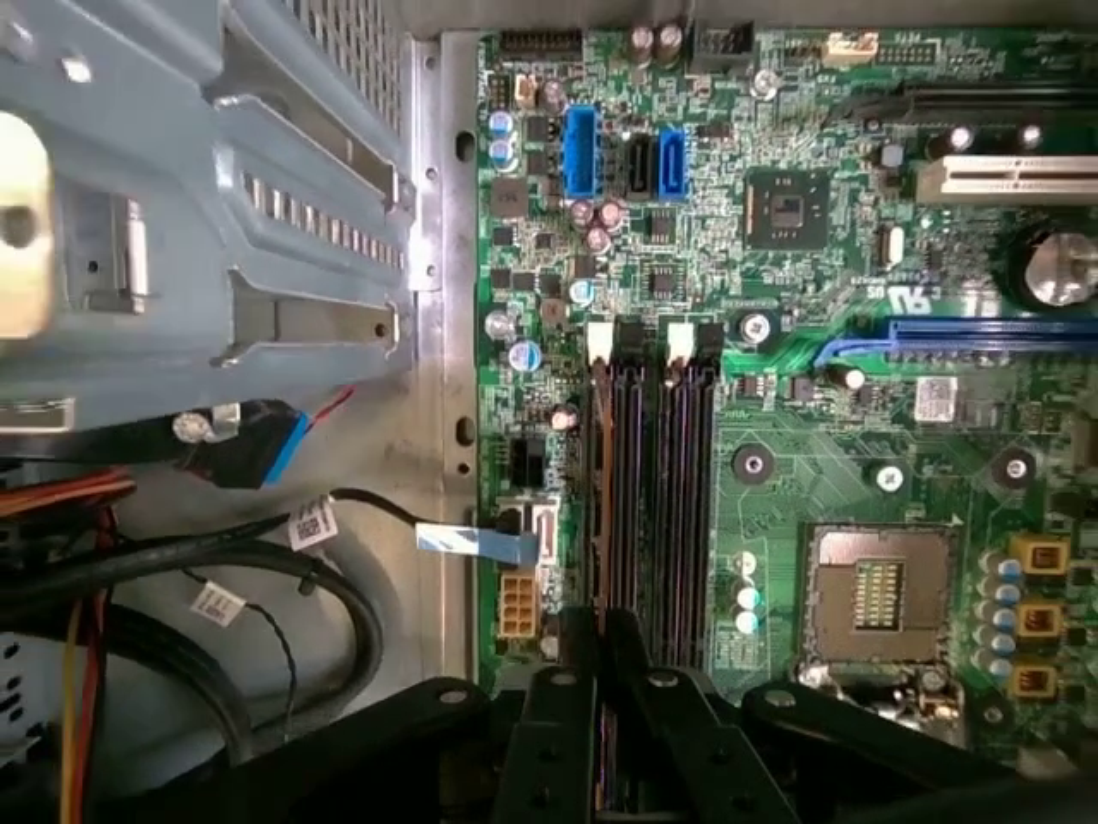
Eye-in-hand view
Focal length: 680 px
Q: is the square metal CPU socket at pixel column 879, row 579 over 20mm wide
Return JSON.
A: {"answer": true}
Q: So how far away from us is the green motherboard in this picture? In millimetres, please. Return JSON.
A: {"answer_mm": 200}
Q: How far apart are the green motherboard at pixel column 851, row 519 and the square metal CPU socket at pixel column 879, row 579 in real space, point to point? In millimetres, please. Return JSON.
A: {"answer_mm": 20}
